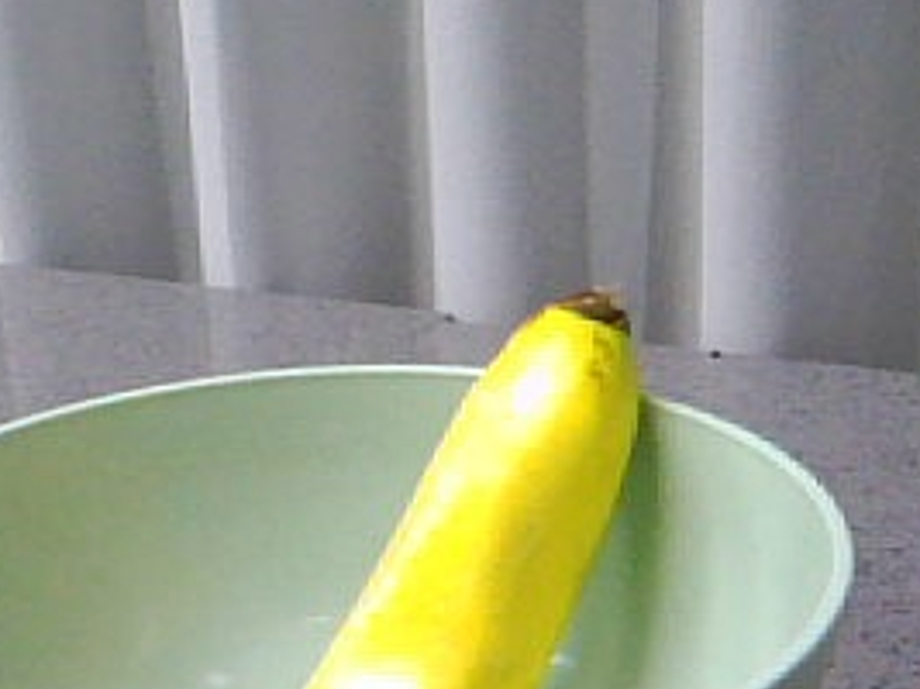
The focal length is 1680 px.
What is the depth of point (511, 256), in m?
0.79
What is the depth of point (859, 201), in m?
0.71
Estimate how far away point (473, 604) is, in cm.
34.1
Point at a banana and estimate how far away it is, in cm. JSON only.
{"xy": [428, 673], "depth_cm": 33.4}
